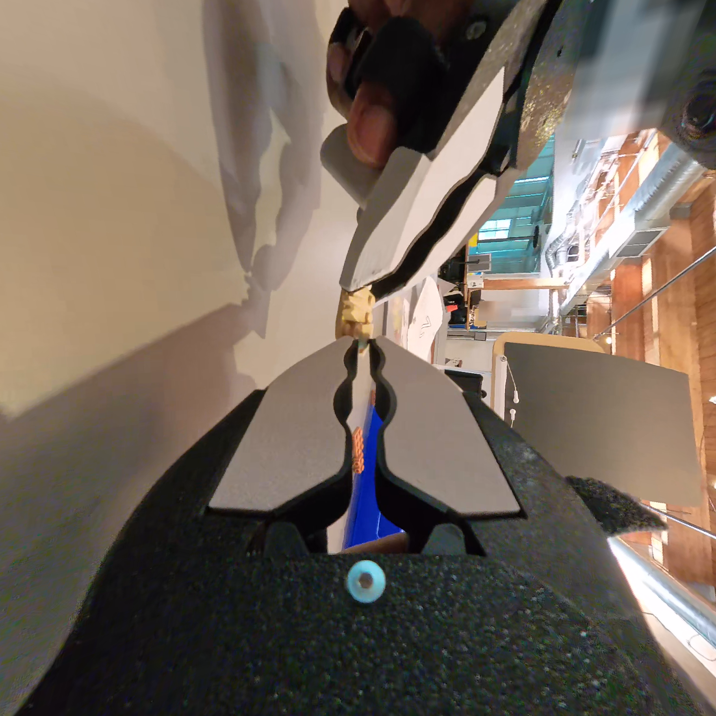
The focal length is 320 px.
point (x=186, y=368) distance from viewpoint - 0.123 metres
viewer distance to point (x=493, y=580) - 0.049 metres
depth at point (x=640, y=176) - 4.499 metres
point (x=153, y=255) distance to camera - 0.109 metres
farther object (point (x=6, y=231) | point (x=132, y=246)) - point (x=132, y=246)
